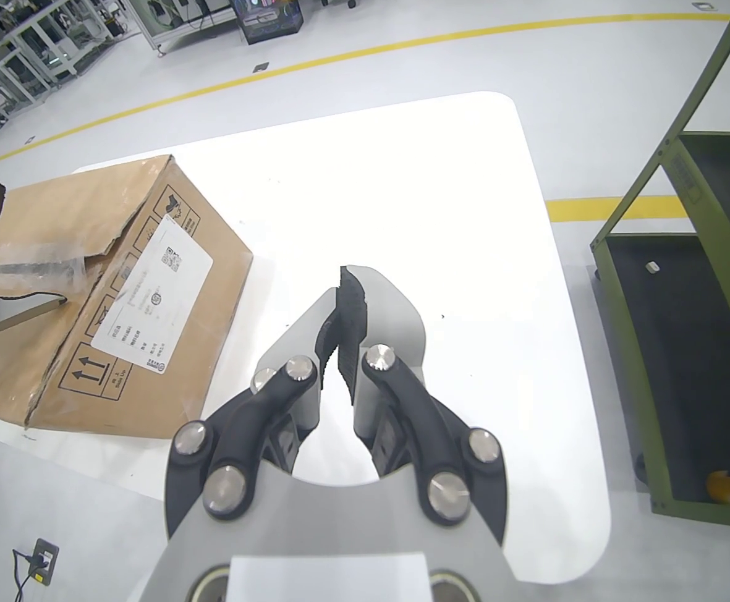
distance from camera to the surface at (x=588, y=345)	31.5 inches
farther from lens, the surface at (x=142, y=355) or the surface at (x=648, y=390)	the surface at (x=648, y=390)
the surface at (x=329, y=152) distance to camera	18.4 inches
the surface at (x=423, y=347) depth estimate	3.8 inches
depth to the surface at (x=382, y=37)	75.2 inches
